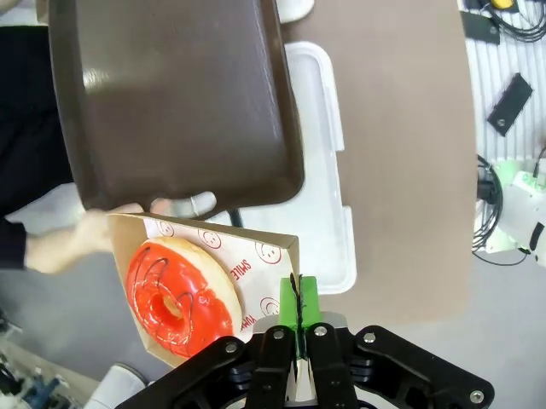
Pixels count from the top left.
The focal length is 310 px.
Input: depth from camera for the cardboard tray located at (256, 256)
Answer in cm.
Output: Approximately 16.1 centimetres.
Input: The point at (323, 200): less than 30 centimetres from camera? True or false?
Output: false
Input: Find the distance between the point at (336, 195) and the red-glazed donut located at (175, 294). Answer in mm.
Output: I'd say 402 millimetres.
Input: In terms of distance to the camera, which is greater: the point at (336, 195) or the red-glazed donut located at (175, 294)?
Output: The point at (336, 195), it's more distant.
